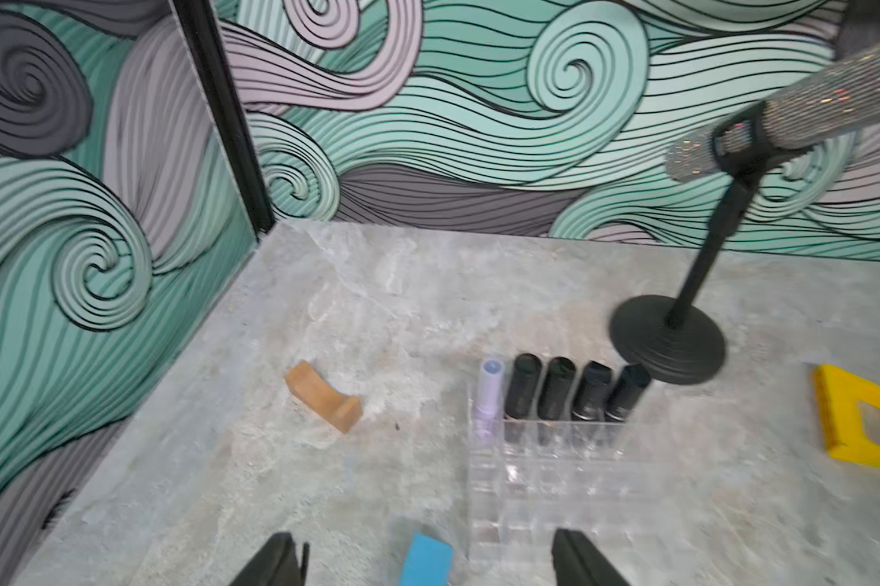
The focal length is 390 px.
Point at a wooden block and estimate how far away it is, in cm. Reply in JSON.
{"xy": [338, 408], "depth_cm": 33.7}
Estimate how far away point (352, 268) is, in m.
0.509
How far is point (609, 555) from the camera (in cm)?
27.8
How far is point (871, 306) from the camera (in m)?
0.439
